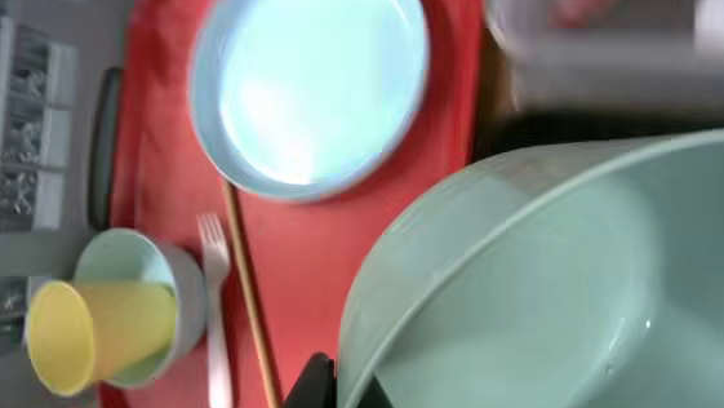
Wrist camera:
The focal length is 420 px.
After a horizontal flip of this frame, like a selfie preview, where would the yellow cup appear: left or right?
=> right
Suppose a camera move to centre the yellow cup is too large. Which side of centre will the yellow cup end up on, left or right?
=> right
